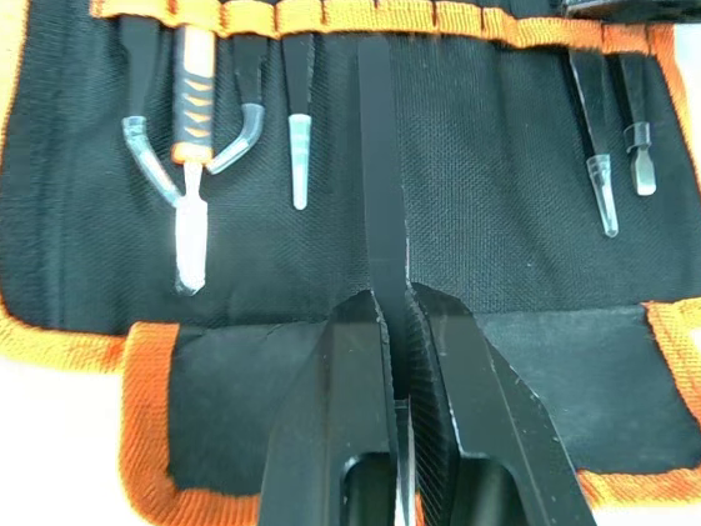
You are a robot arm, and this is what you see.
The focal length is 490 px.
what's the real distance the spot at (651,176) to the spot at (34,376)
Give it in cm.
I'd say 18.4 cm.

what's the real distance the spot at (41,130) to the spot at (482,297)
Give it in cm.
I'd say 12.7 cm.

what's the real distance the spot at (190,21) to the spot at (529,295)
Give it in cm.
I'd say 12.5 cm.

